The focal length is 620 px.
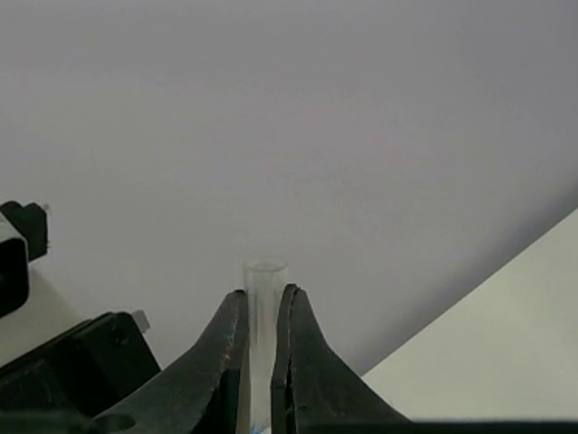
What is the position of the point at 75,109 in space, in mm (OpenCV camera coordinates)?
(-198, -99, 567)

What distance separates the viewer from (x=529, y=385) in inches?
21.62

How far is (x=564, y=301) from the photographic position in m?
0.59

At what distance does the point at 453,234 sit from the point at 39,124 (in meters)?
0.44

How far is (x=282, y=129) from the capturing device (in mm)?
608

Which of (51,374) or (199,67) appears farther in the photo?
(199,67)

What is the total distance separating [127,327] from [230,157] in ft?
1.25

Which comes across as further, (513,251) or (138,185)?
(513,251)

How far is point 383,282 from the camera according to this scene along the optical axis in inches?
27.19

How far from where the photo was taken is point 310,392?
0.276 feet

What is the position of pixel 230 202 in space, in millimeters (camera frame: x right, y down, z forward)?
(-60, -15, 629)

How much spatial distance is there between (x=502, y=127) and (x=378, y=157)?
13.5 cm

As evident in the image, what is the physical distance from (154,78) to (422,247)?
0.34 meters

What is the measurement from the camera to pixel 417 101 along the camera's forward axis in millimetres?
616

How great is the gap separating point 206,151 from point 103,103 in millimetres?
107

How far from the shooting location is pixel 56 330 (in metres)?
0.24

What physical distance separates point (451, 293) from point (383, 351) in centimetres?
10.5

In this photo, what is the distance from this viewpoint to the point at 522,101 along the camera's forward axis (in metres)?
0.63

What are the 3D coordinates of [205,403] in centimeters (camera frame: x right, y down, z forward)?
(-1.1, 2.4, 7.8)

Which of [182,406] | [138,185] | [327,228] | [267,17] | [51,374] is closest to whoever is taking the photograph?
[182,406]

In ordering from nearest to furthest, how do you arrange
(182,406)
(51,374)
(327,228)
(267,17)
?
(182,406) → (51,374) → (267,17) → (327,228)

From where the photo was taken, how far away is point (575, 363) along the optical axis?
53.3 cm
